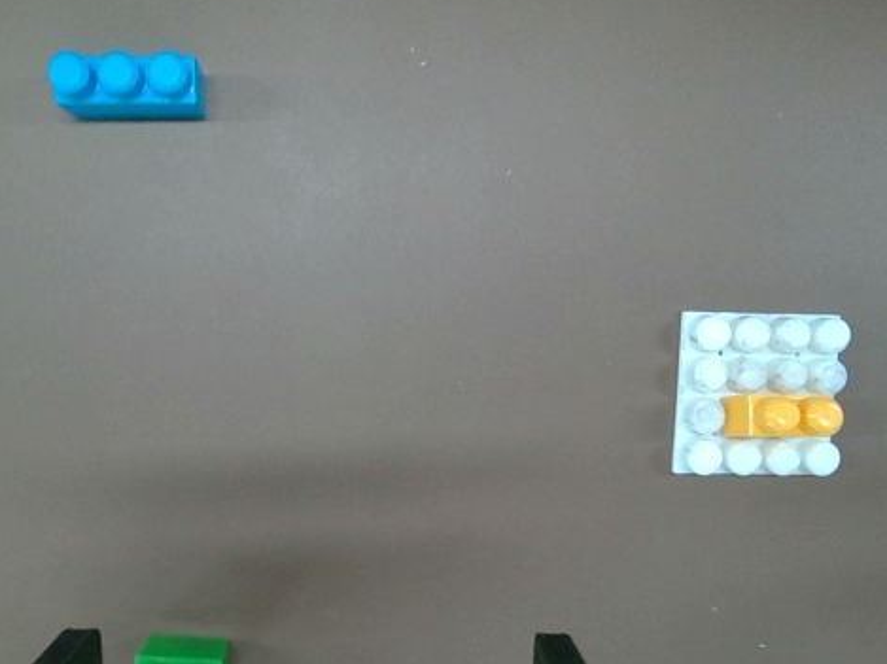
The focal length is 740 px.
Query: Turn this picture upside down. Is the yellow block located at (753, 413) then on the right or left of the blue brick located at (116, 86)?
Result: left
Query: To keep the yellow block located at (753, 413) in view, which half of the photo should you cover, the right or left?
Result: left
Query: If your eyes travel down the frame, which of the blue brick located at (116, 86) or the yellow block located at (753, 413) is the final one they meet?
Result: the yellow block
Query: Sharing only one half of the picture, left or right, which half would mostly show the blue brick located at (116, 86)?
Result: left
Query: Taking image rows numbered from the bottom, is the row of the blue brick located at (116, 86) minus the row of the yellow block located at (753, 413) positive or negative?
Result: positive
